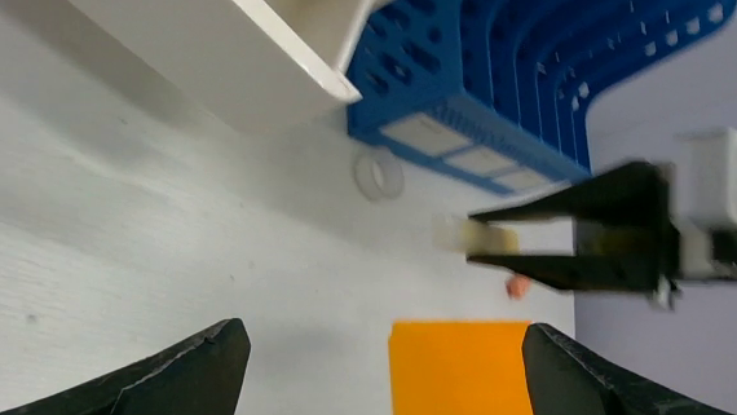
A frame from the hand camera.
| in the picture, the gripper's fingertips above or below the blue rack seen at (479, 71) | Below |
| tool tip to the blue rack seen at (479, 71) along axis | 34.4 cm |
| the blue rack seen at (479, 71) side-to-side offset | Right 7.2 cm |
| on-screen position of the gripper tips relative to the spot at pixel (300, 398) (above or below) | Above |
